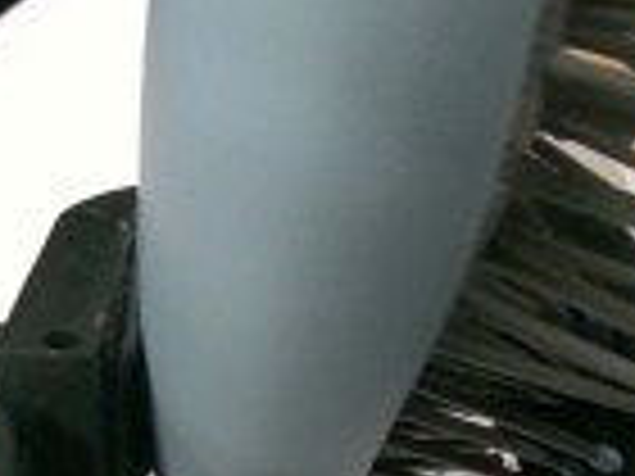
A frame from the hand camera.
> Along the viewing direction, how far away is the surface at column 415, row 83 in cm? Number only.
5.2
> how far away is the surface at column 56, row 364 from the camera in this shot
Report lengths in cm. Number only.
7.4
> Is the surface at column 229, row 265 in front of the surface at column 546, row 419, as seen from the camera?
yes
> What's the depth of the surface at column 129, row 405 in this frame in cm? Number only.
8.2
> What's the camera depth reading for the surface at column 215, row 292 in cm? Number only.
6.3
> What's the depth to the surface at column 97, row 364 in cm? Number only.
7.5
